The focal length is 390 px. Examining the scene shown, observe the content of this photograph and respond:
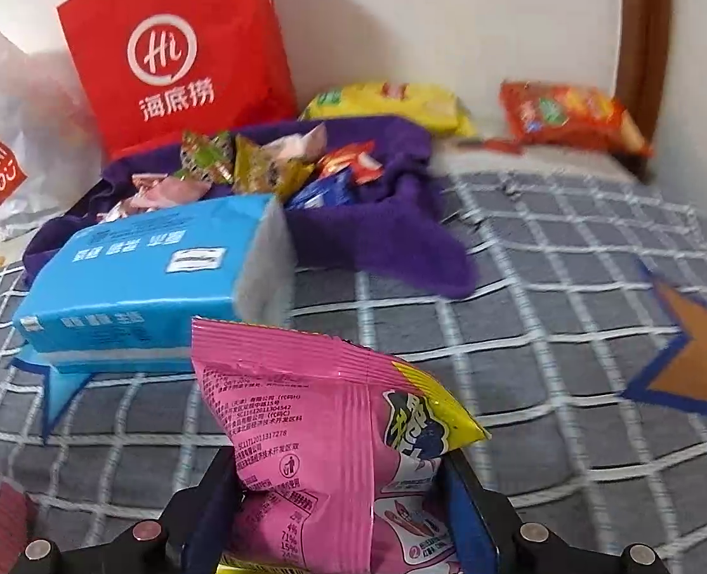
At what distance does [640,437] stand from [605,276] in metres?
0.115

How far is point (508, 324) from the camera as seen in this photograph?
189 millimetres

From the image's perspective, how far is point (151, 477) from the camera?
0.467ft

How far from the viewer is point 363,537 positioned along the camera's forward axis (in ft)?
0.256

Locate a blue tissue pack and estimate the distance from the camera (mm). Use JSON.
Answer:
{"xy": [150, 273], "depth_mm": 163}

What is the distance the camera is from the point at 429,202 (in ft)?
0.809

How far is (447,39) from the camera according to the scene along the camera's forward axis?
16.44 inches

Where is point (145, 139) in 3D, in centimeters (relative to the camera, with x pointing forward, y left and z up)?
(39.7, 24.3, 18.6)

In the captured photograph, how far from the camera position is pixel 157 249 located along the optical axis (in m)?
0.173

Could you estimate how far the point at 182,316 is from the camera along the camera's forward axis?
15.4 centimetres

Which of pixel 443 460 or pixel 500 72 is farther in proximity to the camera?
pixel 500 72

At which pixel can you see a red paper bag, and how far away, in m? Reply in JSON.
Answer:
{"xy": [181, 44], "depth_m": 0.325}

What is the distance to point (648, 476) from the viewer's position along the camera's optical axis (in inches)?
4.53

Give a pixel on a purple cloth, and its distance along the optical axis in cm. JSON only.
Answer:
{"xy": [384, 228], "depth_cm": 21.8}

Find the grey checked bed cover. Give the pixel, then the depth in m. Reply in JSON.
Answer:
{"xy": [556, 317], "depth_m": 0.190}

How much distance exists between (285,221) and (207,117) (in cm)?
25.3

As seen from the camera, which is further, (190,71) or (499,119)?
(499,119)

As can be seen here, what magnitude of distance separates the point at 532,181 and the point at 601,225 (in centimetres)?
7.2

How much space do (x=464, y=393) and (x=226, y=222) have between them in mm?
137

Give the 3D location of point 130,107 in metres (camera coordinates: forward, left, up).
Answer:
(0.368, 0.252, 0.222)

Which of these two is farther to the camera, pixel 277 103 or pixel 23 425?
pixel 277 103
